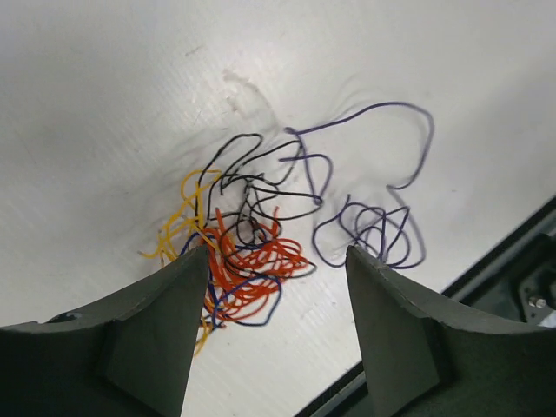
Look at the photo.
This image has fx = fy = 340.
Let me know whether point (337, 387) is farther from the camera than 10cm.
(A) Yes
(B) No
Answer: A
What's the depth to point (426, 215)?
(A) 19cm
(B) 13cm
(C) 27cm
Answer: C
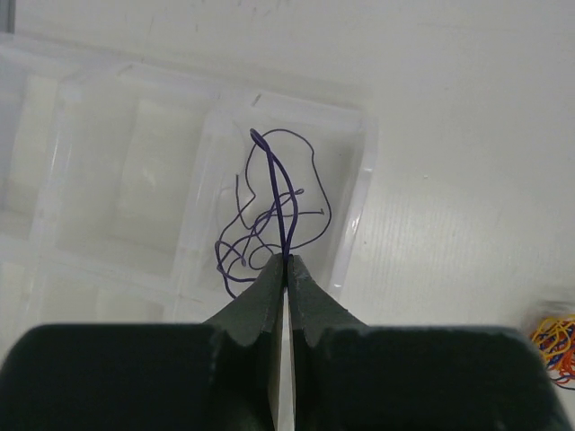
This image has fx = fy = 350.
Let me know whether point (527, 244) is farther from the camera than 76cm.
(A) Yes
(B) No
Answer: B
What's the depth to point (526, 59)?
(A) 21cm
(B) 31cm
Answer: B
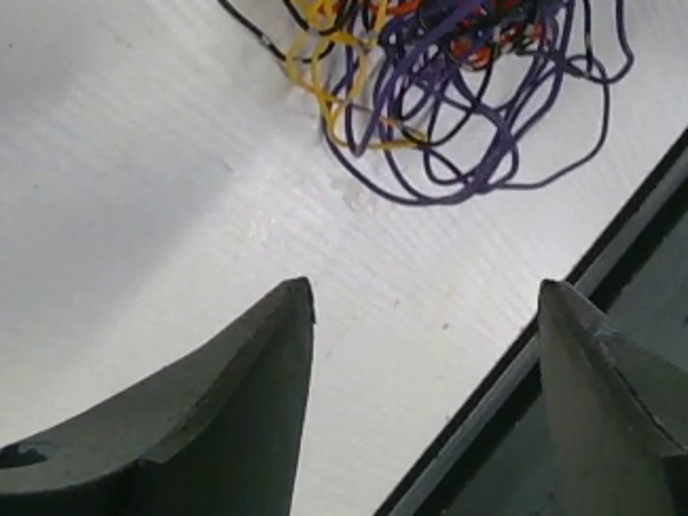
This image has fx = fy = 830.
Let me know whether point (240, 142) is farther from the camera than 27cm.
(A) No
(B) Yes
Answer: A
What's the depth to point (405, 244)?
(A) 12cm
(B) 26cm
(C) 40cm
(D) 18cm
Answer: B
